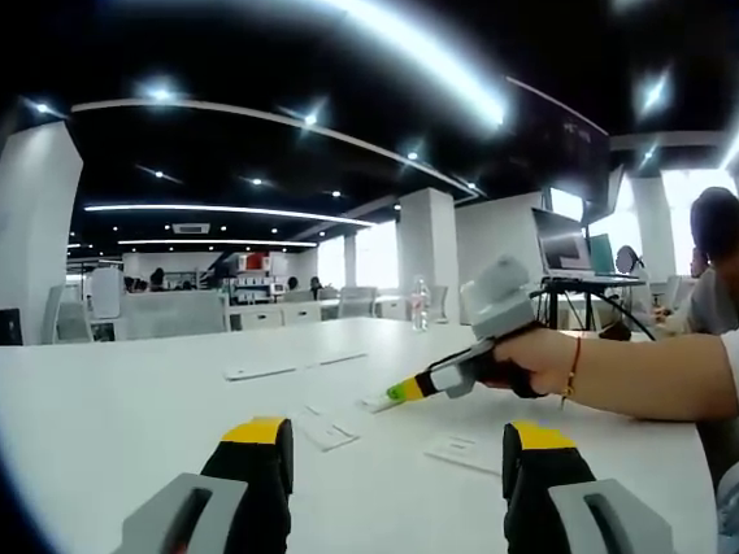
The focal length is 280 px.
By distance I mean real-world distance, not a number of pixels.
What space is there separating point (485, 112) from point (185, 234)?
6.16 meters

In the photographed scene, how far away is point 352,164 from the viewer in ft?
12.38

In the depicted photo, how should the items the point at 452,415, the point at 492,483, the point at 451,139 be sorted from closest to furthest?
the point at 492,483
the point at 452,415
the point at 451,139

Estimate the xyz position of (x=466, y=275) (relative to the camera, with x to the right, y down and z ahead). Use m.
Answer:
(1.842, -0.037, 4.987)

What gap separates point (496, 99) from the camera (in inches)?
82.09

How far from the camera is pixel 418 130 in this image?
289.6cm

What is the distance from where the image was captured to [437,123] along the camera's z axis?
2.73m

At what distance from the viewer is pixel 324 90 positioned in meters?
2.17

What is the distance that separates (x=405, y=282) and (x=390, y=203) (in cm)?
162.8

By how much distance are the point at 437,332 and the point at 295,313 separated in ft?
6.05

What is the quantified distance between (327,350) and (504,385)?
1.459ft

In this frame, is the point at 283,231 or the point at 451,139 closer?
the point at 451,139

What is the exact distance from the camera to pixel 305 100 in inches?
90.25

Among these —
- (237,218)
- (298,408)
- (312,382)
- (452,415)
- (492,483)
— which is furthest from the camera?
(237,218)

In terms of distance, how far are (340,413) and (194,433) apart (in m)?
0.17

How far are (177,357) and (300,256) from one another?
5563mm

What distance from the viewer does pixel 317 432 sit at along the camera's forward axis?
0.24m

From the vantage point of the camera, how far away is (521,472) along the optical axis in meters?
0.06

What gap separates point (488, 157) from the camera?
3363mm

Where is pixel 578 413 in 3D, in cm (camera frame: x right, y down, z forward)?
(21.4, 13.9, 19.5)

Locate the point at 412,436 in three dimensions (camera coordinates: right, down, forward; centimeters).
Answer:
(3.8, 14.8, 22.2)

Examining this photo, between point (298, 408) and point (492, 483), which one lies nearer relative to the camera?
point (492, 483)

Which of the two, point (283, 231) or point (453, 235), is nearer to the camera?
point (453, 235)
